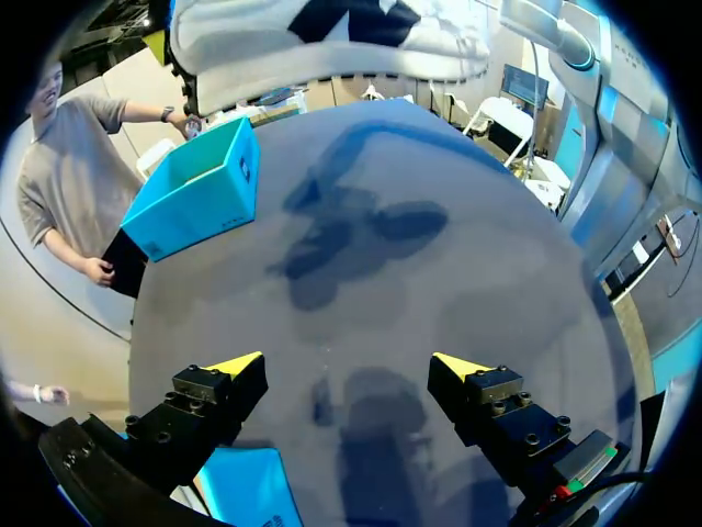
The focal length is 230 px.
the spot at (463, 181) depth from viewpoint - 44.6 centimetres
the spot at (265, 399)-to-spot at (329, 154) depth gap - 30.9 centimetres
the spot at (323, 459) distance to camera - 20.4 centimetres
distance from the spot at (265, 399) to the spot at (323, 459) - 10.7 centimetres
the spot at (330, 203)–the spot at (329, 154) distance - 21.3 centimetres
